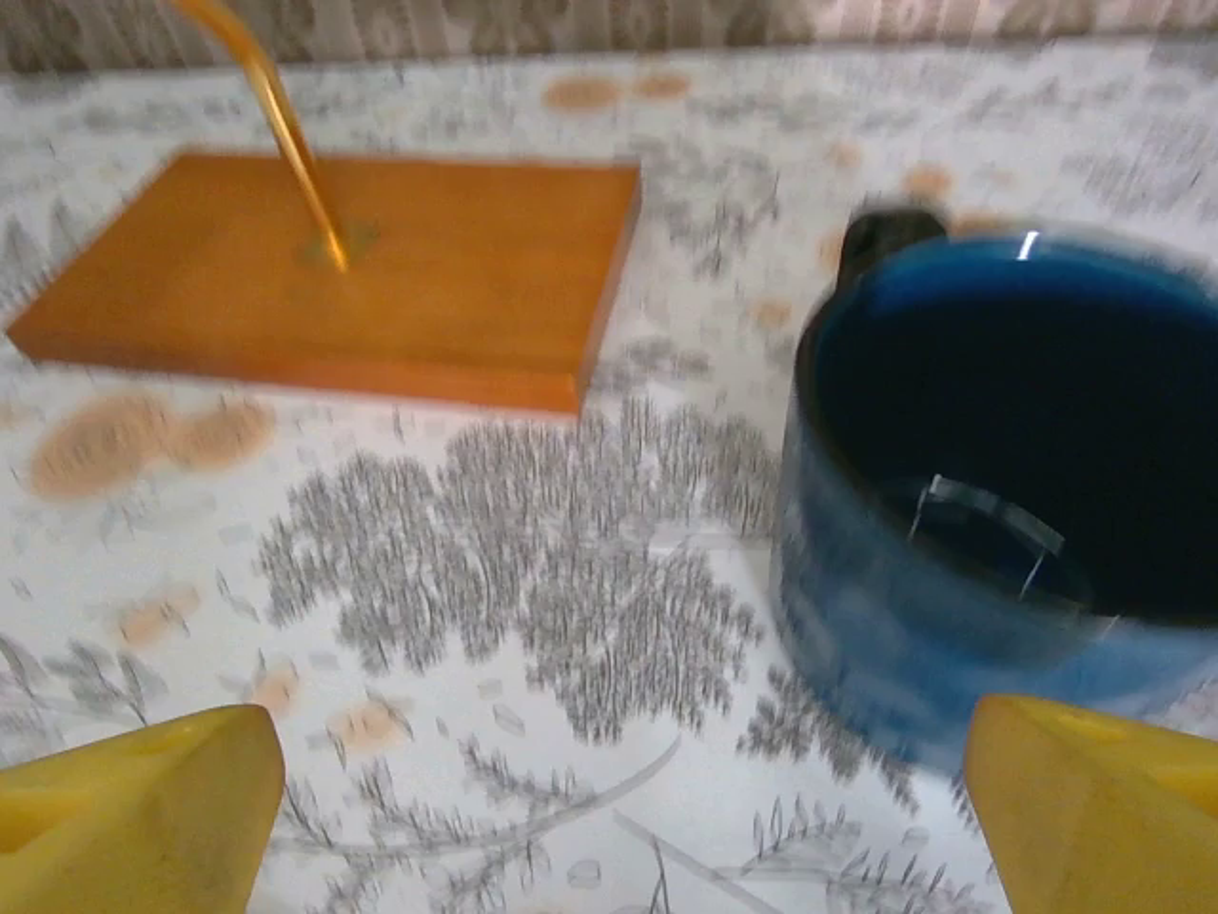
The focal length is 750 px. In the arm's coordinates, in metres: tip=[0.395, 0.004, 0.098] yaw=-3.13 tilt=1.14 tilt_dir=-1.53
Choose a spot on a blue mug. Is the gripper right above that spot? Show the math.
Blue mug: at (1009, 478)
Where the gripper would land: (649, 879)
Gap right in the image ≈ 0.095 m
Gap up in the image ≈ 0.081 m
Image right, in the arm's axes = (cos(yaw), sin(yaw)) = (cos(-3.13), sin(-3.13)) = (-1.000, -0.012)
Image up, in the arm's axes = (-sin(yaw), cos(yaw)) = (0.012, -1.000)
Move = gap right × image right + gap up × image up = 0.095 × (-1.000, -0.012) + 0.081 × (0.012, -1.000) = (-0.094, -0.082) m
New position = tip + move = (0.395, 0.004) + (-0.094, -0.082) = (0.301, -0.078) m
Distance to move = √((-0.094)² + (-0.082)²) = 0.125 m
Lined up (within 0.02 m)? 0.125 ≥ 0.02, so no
